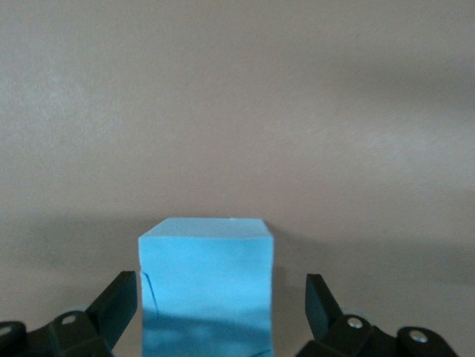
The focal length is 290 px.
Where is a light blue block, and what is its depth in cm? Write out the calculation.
Position in the image: (206, 274)
Edge pixels: (142, 287), (271, 287)
Apparent span = 271 - 142 = 129 px
Physical span ~ 5.7 cm
Distance from the camera = focal length * physical span / apparent span = 290 * 5.7 / 129 = 12.8 cm
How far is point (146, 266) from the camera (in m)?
0.125
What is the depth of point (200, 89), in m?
0.175
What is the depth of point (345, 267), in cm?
17.6
